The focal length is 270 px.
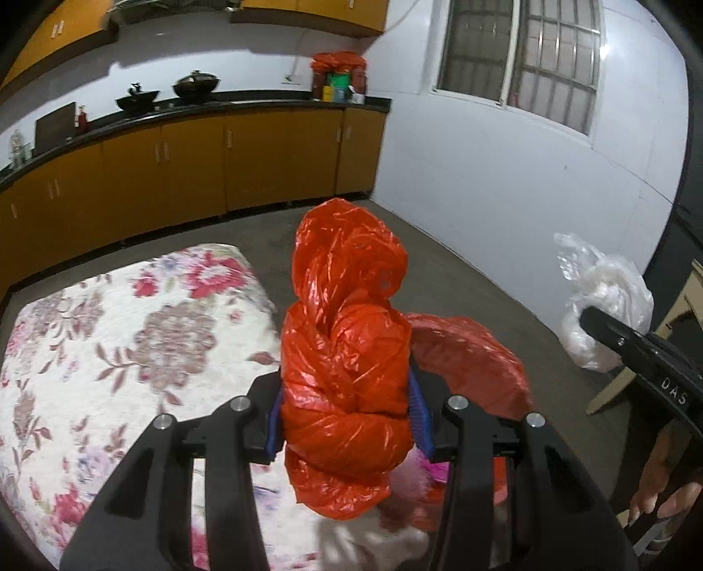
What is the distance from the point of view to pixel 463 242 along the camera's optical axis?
155.2 centimetres

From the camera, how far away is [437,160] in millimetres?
1519

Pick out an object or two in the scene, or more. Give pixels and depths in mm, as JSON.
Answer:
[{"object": "crumpled red bag", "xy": [347, 365], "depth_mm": 89}]

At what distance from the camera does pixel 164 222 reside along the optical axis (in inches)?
52.63

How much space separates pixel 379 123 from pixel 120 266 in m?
1.984

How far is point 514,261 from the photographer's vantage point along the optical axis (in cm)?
128.3

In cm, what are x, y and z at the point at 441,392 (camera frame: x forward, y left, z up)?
(8.2, -3.1, -3.5)

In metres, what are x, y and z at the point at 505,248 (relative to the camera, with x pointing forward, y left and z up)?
(1.317, -0.863, 0.214)

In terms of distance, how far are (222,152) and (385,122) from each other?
3.922ft

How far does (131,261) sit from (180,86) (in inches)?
42.92

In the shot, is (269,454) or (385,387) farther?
(385,387)

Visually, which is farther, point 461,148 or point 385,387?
point 461,148

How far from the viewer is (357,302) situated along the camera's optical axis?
0.103 metres

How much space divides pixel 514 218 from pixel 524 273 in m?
0.303

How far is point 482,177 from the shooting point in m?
1.305

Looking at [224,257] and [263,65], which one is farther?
[263,65]

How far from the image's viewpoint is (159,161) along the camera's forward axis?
3.630 feet

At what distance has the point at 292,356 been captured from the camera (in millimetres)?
91
